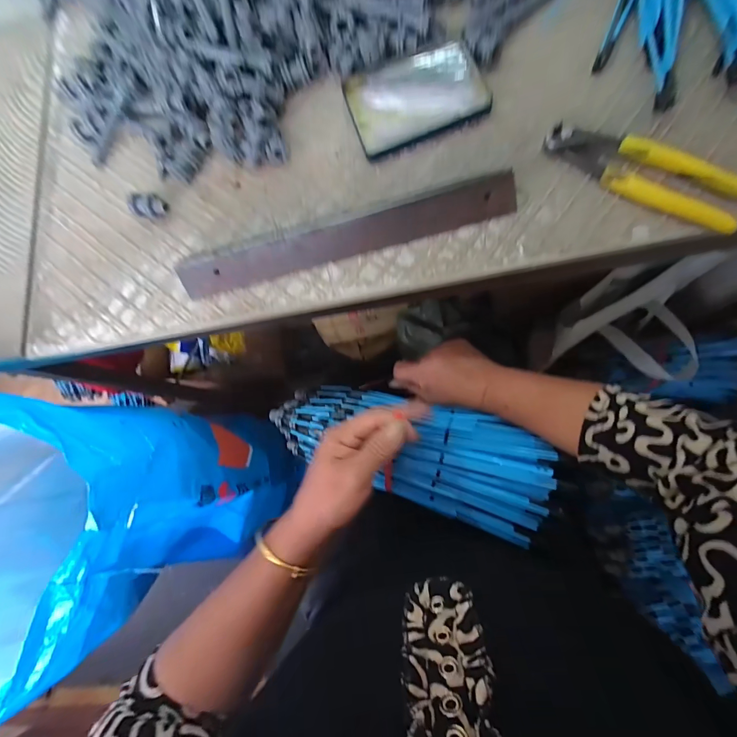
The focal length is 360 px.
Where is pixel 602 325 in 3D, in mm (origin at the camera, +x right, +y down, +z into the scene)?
(403, -72, 592)

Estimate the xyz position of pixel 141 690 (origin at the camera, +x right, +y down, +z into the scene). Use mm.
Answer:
(-158, 226, 255)

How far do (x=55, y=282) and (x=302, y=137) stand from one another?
306mm

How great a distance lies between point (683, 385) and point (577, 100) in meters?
0.545

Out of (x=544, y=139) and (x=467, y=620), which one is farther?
(x=544, y=139)

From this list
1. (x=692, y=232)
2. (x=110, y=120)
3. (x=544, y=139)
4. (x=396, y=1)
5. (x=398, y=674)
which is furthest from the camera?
(x=110, y=120)

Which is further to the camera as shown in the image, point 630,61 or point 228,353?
point 228,353

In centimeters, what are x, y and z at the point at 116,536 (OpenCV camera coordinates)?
(-24.2, 16.2, 35.5)

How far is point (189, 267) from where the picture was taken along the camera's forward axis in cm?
34.8

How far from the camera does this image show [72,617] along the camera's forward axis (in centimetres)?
33.3

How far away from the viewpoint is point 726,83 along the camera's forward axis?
294 mm

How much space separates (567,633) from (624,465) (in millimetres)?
174

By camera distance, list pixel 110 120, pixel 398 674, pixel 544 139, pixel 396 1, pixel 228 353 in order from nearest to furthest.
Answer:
pixel 398 674 < pixel 544 139 < pixel 396 1 < pixel 110 120 < pixel 228 353

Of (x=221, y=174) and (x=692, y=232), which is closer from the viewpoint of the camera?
(x=692, y=232)

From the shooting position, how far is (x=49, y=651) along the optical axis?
326mm

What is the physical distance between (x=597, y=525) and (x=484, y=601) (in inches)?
14.76

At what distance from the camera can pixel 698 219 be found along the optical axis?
0.272 m

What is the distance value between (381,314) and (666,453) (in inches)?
30.30

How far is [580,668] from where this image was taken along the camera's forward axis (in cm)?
29.9

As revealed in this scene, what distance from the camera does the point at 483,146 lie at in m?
0.336

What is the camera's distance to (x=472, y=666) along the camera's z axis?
0.187 metres

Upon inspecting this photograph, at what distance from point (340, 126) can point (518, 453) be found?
37.6cm

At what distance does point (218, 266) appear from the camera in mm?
344
